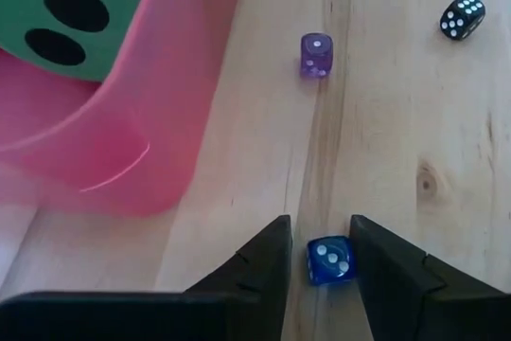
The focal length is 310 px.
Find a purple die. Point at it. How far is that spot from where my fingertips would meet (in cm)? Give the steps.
Where the fingertips would meet: pixel (322, 227), depth ≈ 11.0 cm
Purple die: pixel (316, 54), depth ≈ 12.5 cm
Forward = object depth − fingertip depth = 12.5 − 11.0 = 1.5 cm
Right of the fingertips ≈ -0.1 cm
Down from the fingertips ≈ -6.8 cm
Straight-line distance = √(forward² + right² + down²) = √(1.5² + (-0.1)² + (-6.8)²) = 7.0 cm
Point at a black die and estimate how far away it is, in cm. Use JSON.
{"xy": [462, 17], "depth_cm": 13.8}
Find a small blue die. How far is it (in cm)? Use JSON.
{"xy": [330, 260], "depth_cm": 9.8}
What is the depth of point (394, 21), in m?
0.150
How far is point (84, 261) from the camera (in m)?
0.104
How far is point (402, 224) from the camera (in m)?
0.113
